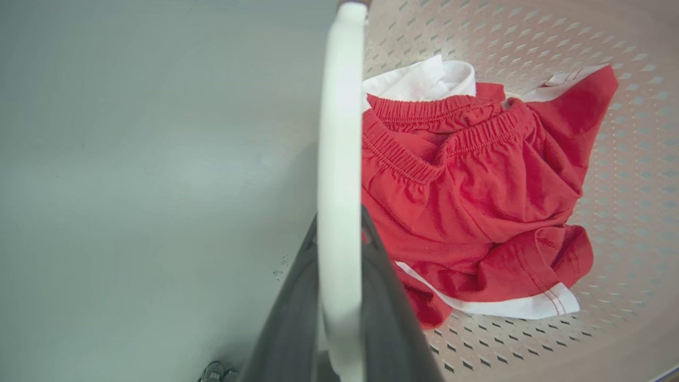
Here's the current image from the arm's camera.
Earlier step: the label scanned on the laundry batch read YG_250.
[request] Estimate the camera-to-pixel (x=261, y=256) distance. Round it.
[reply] 23 cm
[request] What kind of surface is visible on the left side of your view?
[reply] A smooth grey-green floor
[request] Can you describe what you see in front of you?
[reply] A pale, perforated plastic basket on the right holds red garments with white trim and elastic waistbands. A blurred white bar runs up the middle of the view, with dark shapes on both sides of its lower part. To the left is a mostly bare, smooth grey-green floor.
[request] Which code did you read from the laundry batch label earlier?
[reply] The laundry batch label read YG_250.
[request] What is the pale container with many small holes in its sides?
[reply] A plastic laundry basket
